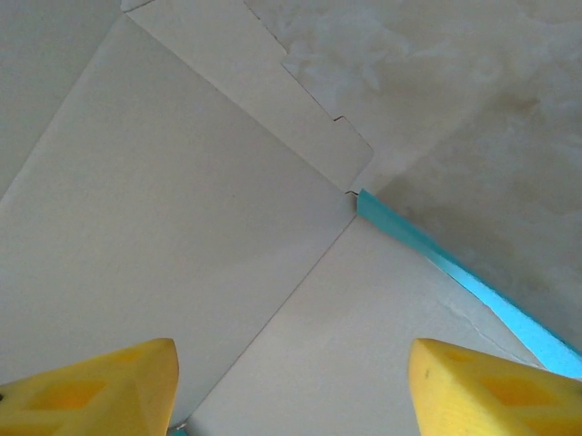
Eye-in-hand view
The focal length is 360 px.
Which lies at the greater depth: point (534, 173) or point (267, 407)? Point (267, 407)
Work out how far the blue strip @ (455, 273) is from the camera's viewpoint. 18.7 cm
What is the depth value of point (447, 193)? 19.9 cm
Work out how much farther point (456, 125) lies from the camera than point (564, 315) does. 2.9 cm
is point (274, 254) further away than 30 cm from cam No
